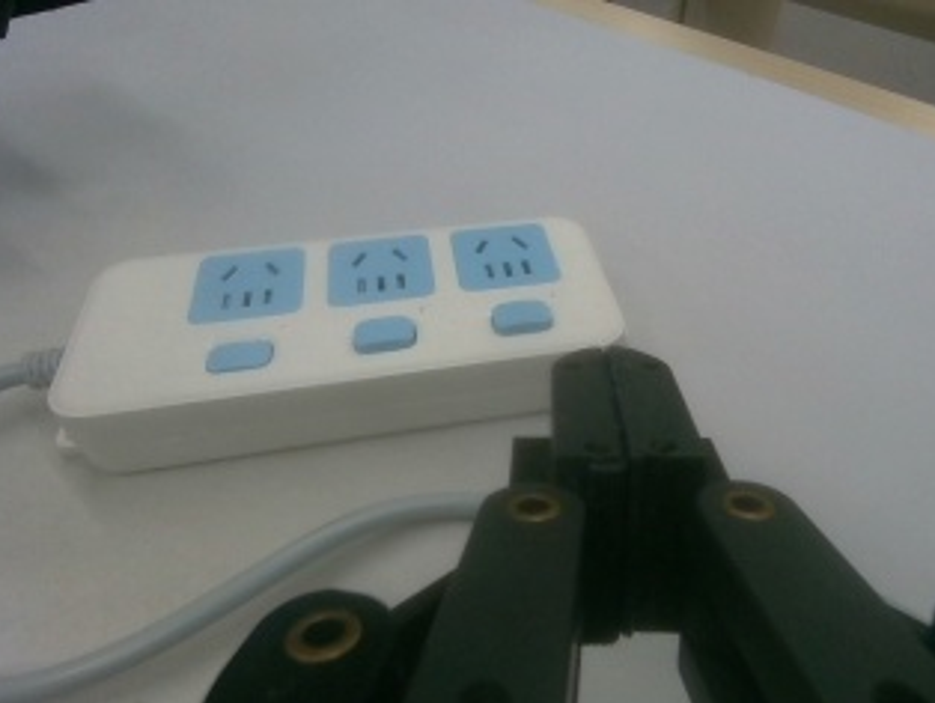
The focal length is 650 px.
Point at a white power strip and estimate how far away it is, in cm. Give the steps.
Location: (251, 350)
Edges: (57, 377), (611, 295)
Apparent size = sqrt((611 - 57)^2 + (377 - 295)^2) = 560 px
True size ≈ 16.3 cm
Distance = focal length * true size / apparent size = 650 * 16.3 / 560 = 18.9 cm
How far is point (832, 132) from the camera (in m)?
0.354
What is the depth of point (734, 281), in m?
0.265
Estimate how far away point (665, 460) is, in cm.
8.2
